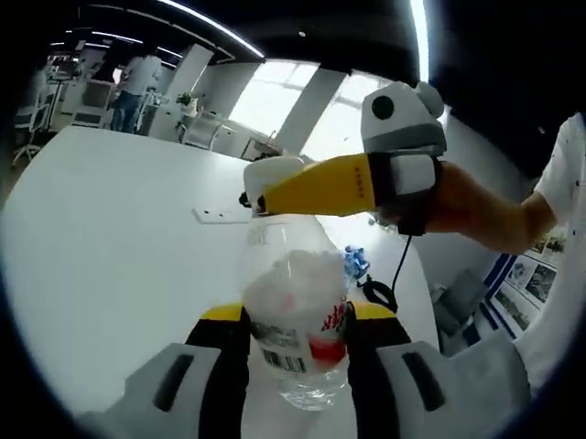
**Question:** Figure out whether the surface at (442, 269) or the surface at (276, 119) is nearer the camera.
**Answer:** The surface at (442, 269), I think.

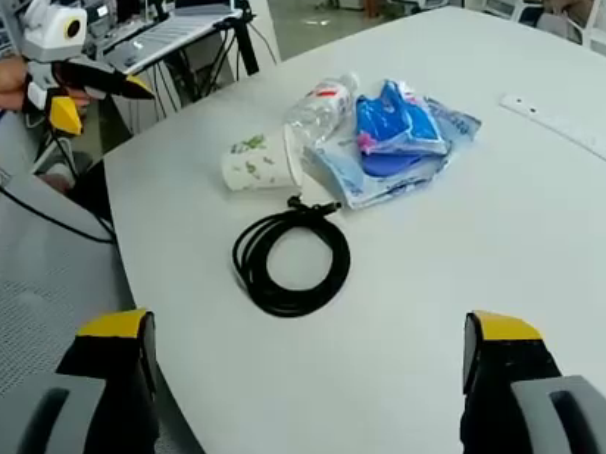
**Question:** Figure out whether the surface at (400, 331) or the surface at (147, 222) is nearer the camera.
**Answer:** The surface at (400, 331), I think.

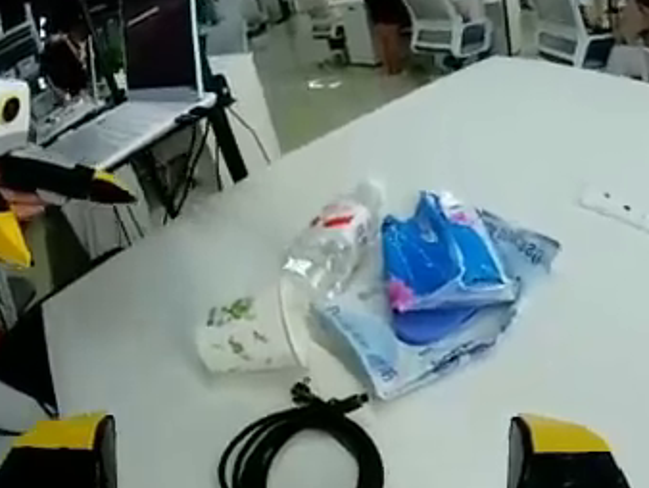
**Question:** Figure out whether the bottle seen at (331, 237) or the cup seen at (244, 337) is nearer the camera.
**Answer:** The cup, I think.

